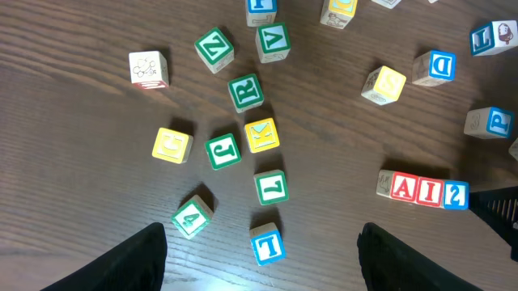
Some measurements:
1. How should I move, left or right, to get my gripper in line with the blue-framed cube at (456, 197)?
right
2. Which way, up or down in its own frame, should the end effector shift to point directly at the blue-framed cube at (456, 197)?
down
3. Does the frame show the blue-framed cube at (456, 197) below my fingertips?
no
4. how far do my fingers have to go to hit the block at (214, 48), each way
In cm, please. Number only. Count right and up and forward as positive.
[-5, 4, 21]
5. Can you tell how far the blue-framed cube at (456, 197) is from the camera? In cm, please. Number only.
29
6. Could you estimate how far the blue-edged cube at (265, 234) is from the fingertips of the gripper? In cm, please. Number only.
18
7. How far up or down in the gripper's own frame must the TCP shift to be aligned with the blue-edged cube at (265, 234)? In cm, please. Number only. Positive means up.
-13
